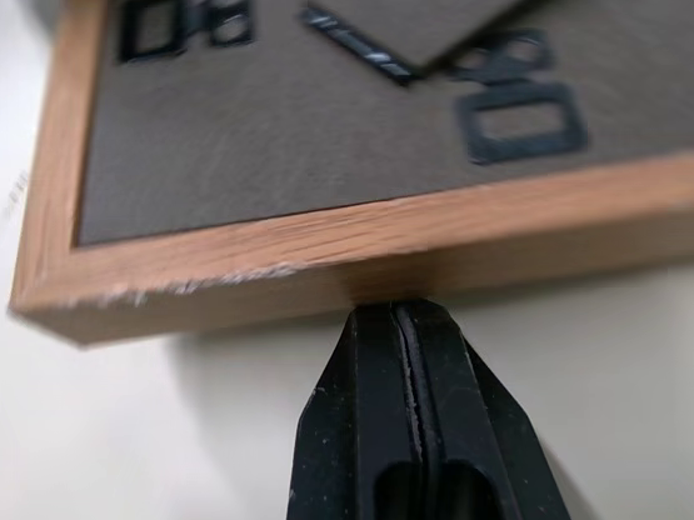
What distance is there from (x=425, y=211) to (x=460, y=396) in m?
0.029

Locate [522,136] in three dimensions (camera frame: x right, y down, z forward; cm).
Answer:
(3.0, -2.1, 8.5)

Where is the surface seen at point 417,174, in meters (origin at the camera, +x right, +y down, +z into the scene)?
(0.012, -0.014, 0.083)

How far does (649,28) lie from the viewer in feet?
0.308

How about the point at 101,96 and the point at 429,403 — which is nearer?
the point at 429,403

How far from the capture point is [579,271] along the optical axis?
0.297 ft

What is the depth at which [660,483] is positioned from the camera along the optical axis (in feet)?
0.284

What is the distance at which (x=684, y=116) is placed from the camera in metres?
0.085

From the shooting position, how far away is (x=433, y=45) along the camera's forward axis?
9.6 cm

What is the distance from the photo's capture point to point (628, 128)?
84 mm

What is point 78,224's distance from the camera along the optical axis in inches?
3.37

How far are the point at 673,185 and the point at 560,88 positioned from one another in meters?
0.027

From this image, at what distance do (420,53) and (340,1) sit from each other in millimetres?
23

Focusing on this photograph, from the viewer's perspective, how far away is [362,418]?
0.204 ft

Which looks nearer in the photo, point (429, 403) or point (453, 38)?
point (429, 403)

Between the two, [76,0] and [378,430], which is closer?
[378,430]

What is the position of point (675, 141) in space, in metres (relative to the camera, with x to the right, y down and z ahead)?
(0.055, -0.020, 0.082)

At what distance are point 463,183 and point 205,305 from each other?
0.048 m

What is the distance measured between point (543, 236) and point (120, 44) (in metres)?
0.096

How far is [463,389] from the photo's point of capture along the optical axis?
66 millimetres
